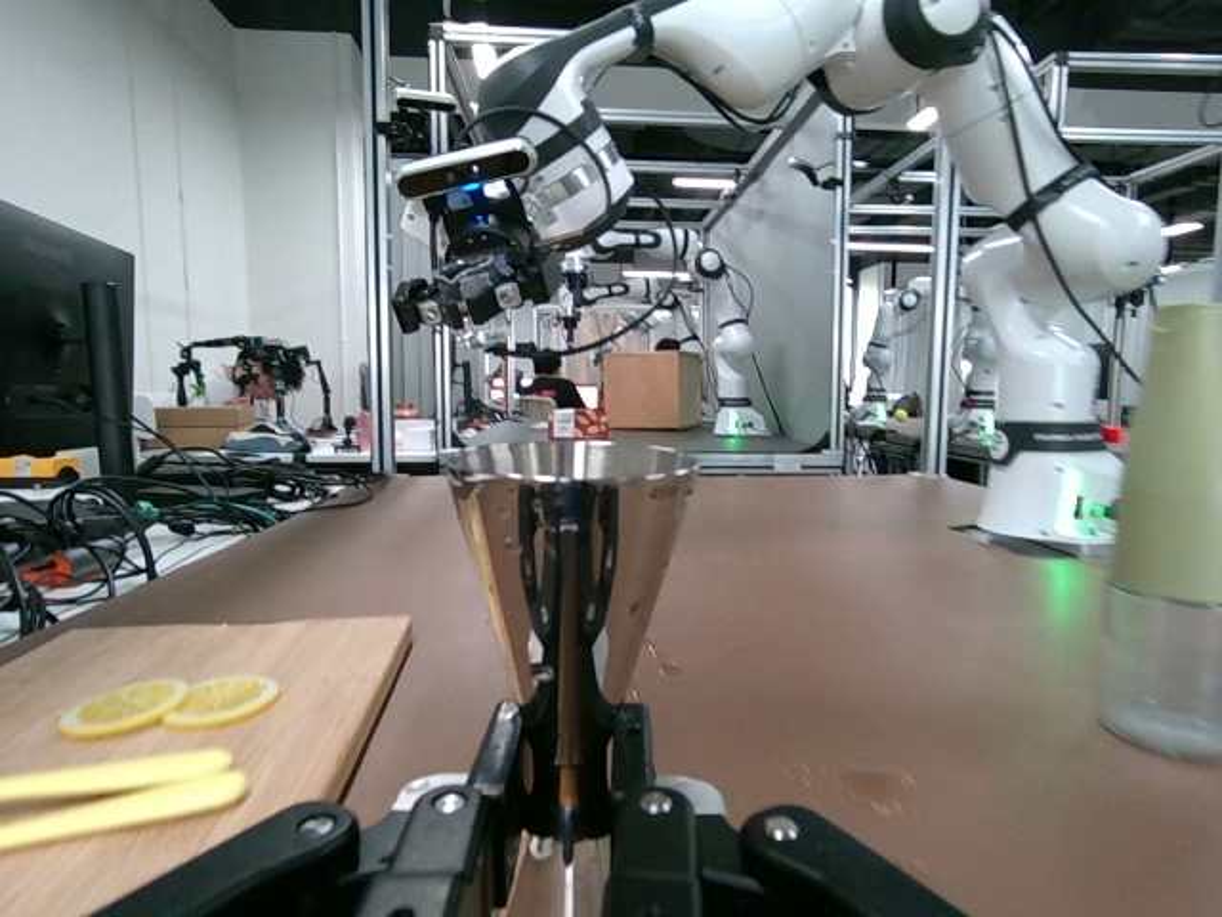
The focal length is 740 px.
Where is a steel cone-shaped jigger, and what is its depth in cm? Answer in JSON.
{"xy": [569, 524], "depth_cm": 11.4}
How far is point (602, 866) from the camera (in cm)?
13.7
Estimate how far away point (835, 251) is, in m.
2.257
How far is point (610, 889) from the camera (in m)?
0.093
